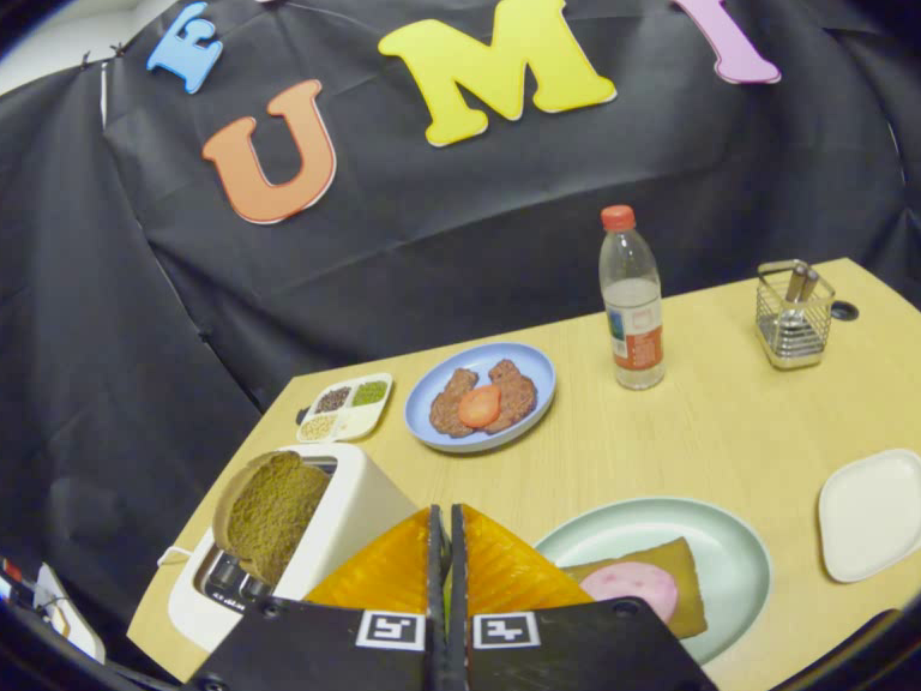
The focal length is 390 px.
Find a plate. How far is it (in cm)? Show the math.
Pixel: (488, 354)
Endpoints: (408, 423), (554, 374)
Size in the image = sqrt((554 - 408)**2 + (423 - 374)**2) = 154 px
True size ~ 20.7 cm
Distance = focal length * true size / size in the image = 390 * 20.7 / 154 = 52.4 cm
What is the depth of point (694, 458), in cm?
30.7
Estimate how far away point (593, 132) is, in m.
0.555
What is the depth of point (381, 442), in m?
0.518
